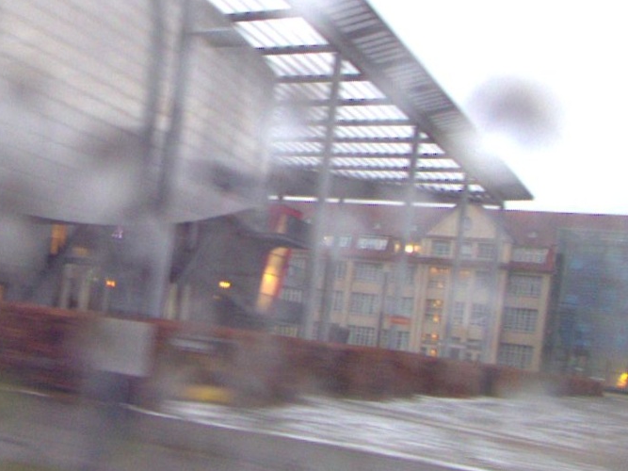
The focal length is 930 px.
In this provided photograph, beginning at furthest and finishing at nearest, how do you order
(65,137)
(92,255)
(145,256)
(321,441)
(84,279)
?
(92,255)
(84,279)
(65,137)
(321,441)
(145,256)

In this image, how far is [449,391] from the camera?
107 ft

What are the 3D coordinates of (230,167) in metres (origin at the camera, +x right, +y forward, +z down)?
(-0.97, 10.77, -0.75)

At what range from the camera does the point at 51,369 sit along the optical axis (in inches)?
578

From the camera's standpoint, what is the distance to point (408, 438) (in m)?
15.1

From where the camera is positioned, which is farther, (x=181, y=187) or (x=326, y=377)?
(x=181, y=187)

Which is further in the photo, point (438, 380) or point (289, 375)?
point (438, 380)

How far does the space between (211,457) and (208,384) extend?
2.63 feet

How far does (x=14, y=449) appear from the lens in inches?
346

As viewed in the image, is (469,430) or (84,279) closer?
(469,430)

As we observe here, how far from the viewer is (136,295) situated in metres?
7.29

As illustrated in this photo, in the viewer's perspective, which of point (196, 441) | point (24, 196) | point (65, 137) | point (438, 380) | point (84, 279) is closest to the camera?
point (196, 441)

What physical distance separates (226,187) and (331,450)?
3.43 m

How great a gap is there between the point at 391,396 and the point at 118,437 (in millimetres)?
19558

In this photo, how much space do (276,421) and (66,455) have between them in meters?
6.22

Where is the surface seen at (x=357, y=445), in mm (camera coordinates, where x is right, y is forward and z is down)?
(602, 13088, 2803)

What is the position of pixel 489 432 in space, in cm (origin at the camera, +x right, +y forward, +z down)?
(348, 1957, 388)

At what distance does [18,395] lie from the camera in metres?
13.7

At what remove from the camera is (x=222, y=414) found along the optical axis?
10545 millimetres

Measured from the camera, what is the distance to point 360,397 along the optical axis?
23.4 meters

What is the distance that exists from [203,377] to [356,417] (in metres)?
7.87

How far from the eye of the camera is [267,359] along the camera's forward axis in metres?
17.9

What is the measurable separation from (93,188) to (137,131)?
24565mm
